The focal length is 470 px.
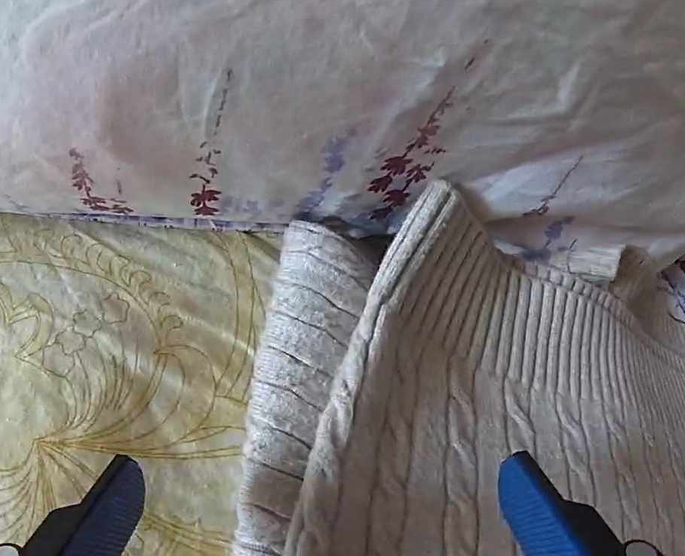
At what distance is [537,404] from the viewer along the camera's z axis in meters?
0.166

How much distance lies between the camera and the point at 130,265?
16.3cm

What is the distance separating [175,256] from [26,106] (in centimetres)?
8.6

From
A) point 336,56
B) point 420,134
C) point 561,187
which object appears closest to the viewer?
point 336,56

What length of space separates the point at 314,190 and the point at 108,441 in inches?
4.12

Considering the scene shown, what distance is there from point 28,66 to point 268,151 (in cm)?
7.3

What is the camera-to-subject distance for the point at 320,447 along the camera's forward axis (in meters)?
0.125

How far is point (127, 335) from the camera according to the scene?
0.481ft

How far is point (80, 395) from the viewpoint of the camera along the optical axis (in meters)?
0.129

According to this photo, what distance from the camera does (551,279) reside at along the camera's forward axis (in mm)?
192

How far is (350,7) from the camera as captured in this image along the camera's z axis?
0.306 ft

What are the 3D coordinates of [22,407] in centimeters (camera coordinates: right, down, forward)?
(-10.3, 3.9, 11.9)

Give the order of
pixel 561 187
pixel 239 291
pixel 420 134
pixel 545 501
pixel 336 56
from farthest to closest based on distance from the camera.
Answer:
pixel 239 291 → pixel 561 187 → pixel 420 134 → pixel 336 56 → pixel 545 501

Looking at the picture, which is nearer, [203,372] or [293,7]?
[293,7]

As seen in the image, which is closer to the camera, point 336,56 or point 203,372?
point 336,56

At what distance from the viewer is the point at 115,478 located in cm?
8.6

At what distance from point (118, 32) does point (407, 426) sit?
0.139 m

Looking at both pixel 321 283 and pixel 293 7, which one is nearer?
pixel 293 7

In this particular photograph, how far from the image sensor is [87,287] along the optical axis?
152 mm

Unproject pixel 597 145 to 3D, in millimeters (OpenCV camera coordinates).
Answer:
(86, -47, 136)

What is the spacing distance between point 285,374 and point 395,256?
5.2cm

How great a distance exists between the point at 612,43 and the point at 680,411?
23.0 centimetres

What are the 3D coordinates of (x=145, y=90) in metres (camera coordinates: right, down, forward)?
(-0.049, -0.049, 0.104)
